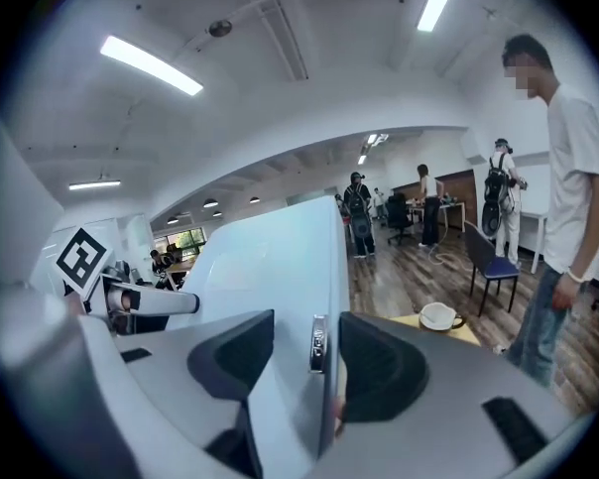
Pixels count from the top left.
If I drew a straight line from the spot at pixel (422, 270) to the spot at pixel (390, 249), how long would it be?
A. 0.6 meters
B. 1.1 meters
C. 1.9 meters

B

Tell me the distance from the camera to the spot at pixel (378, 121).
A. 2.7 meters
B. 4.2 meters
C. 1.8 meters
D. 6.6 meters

C

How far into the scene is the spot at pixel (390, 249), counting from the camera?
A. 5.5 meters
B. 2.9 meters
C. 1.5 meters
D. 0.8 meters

B

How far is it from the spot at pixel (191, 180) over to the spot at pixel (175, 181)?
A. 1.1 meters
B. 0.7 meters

B

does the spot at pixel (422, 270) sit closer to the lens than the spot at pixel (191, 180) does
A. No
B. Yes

B

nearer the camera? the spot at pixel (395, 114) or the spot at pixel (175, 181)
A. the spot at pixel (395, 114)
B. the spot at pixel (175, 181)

A

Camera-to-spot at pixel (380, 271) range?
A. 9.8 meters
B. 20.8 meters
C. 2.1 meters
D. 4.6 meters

C

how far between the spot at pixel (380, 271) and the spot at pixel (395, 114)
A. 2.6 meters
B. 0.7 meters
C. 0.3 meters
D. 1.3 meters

A

